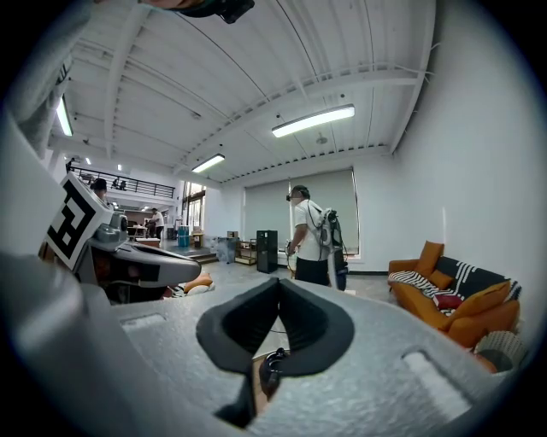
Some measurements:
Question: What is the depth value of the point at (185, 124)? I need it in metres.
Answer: Somewhere near 1.795 m.

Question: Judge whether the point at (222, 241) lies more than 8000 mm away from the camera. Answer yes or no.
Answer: no

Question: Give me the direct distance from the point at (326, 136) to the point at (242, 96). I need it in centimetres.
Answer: Roughly 178.6 cm.

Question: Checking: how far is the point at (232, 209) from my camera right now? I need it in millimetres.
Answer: It's about 4626 mm away.

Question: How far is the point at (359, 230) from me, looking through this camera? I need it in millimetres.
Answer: Close to 2700 mm.

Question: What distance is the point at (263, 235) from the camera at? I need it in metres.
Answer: It's 3.225 m away.

